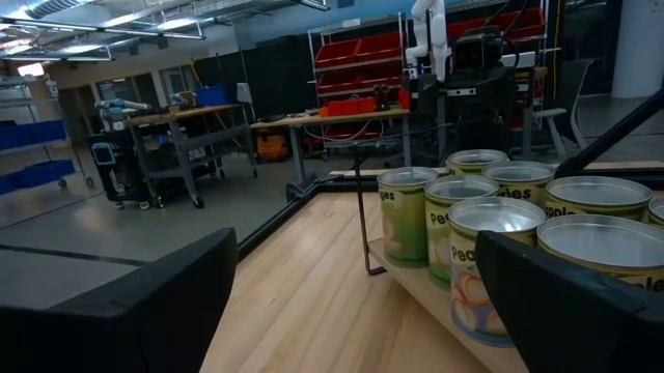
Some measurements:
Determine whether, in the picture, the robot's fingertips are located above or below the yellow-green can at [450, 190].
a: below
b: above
a
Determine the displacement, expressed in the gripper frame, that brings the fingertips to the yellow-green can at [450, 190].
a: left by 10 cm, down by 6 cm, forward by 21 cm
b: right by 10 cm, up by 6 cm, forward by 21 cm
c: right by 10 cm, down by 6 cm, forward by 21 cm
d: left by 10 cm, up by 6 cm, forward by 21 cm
c
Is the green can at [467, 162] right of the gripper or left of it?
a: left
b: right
b
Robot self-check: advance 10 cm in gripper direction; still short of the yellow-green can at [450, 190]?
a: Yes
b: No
a
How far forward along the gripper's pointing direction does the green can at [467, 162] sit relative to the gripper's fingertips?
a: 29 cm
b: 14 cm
a
